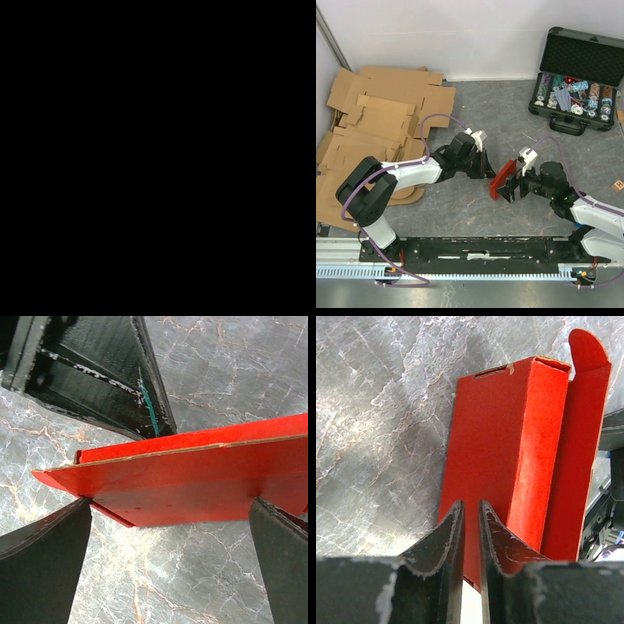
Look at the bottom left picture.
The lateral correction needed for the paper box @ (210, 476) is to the right.
